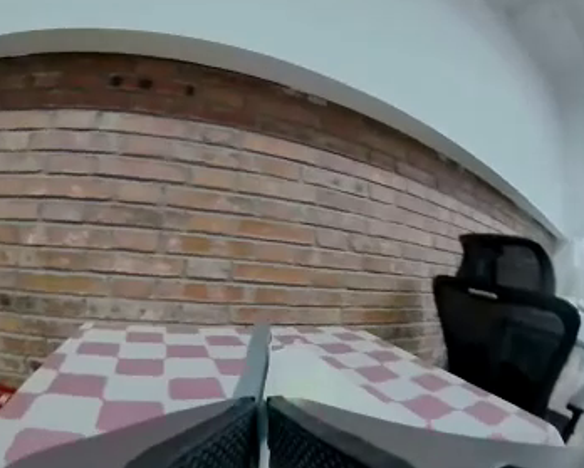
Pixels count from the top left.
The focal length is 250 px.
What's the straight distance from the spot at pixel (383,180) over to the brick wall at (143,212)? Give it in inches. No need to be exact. 29 inches
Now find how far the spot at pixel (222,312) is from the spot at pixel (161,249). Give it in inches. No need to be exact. 9 inches
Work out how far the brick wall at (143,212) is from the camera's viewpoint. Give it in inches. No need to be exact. 22 inches
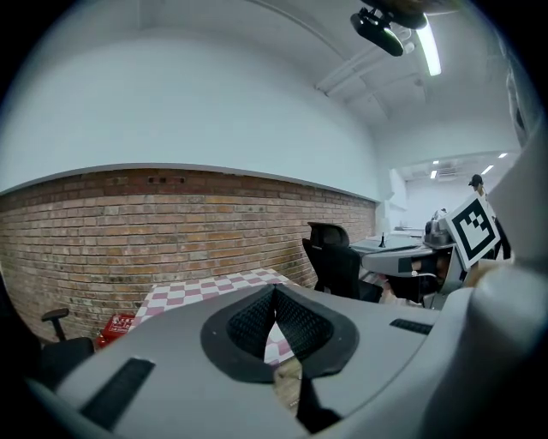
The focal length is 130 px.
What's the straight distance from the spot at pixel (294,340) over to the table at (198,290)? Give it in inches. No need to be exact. 29 inches
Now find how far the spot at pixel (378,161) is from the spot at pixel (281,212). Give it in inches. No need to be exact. 104 inches
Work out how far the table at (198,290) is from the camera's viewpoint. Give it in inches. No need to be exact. 24 inches
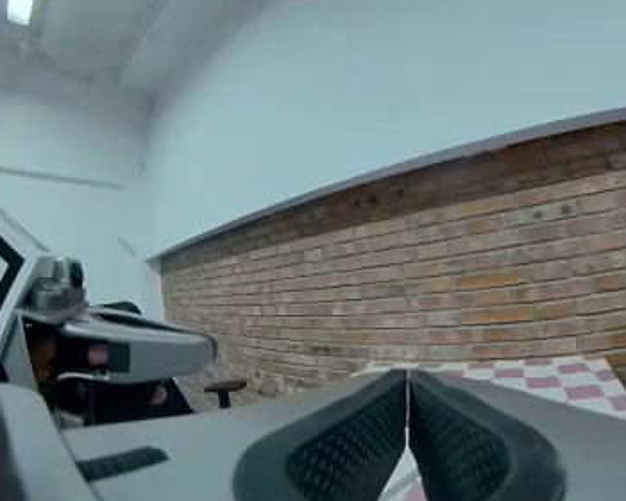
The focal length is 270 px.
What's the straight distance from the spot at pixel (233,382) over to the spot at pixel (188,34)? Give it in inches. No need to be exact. 103 inches
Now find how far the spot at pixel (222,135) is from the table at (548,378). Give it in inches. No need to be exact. 73 inches
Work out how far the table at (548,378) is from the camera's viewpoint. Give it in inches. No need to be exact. 19 inches
